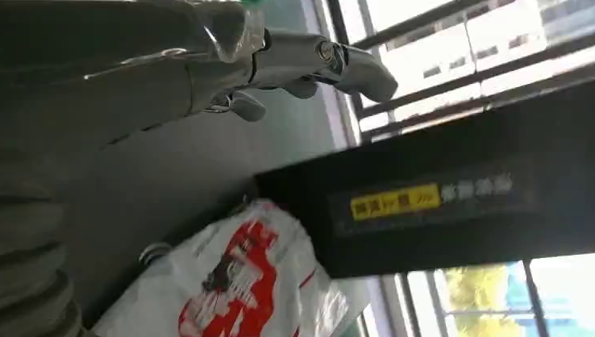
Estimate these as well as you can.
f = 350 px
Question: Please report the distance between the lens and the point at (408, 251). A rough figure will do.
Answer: 36 cm

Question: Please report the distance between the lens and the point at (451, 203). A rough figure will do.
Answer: 33 cm

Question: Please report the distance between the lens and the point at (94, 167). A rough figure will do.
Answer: 28 cm

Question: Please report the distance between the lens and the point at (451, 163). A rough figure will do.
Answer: 33 cm

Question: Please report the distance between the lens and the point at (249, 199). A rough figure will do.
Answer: 45 cm

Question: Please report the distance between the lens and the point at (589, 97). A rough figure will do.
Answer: 27 cm

